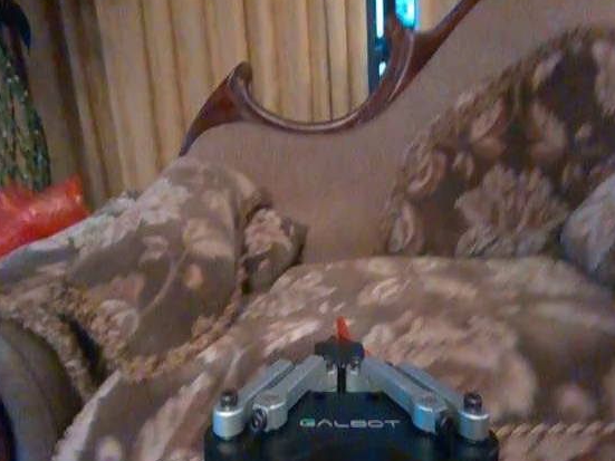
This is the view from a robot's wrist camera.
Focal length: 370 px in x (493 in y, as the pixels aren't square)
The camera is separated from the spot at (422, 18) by 175.5 cm.
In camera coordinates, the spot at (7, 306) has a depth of 63.2 cm.
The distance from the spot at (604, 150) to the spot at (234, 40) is 163.9 cm.
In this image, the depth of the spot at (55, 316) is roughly 66.2 cm.
